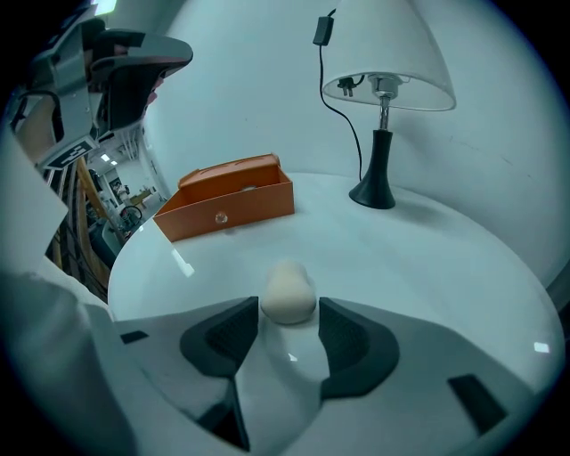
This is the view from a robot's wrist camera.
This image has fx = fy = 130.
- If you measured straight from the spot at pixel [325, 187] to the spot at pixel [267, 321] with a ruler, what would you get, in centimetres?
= 31.0
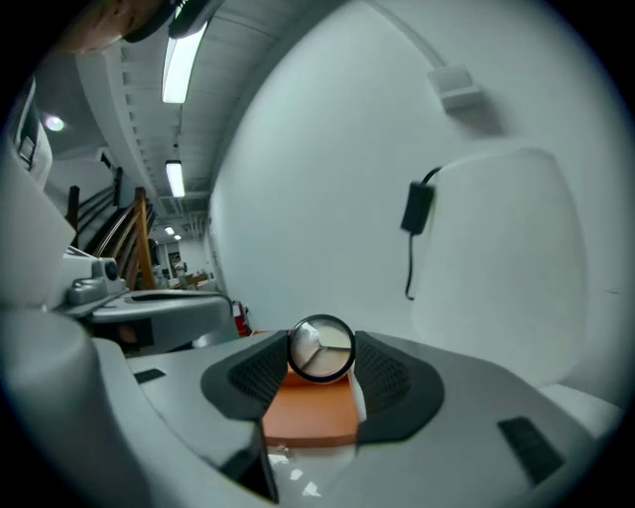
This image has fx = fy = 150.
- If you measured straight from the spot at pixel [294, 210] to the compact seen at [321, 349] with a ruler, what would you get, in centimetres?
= 53.0
